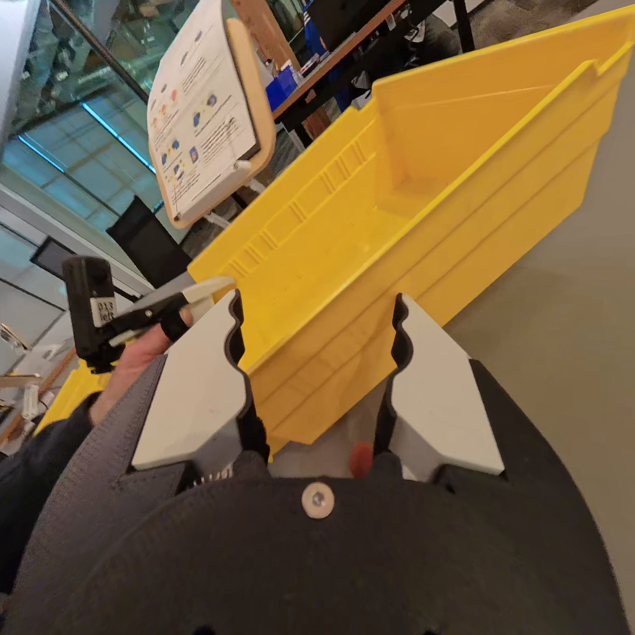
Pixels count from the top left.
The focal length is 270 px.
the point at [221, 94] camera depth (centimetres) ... 45.9
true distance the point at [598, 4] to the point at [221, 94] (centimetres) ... 59.8
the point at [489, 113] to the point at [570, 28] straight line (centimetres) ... 5.8
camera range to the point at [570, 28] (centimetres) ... 13.6
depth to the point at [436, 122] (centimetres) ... 23.6
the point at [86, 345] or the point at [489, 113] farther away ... point at [86, 345]
